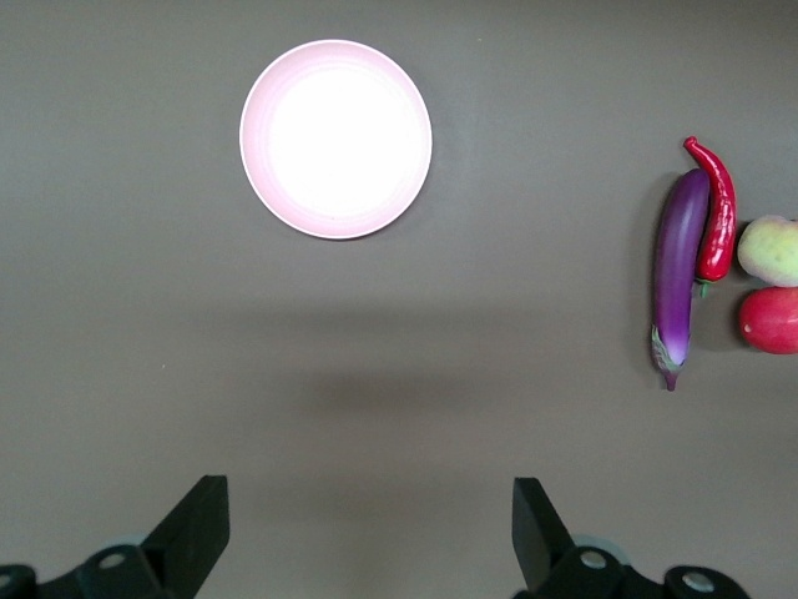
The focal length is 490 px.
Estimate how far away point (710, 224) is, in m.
0.534
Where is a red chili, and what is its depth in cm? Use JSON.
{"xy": [713, 265], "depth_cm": 53.1}
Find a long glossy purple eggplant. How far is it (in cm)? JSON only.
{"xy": [686, 211], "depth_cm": 51.2}
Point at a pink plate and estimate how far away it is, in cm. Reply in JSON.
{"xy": [337, 131], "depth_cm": 50.9}
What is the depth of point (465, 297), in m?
0.552
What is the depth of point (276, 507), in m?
0.590
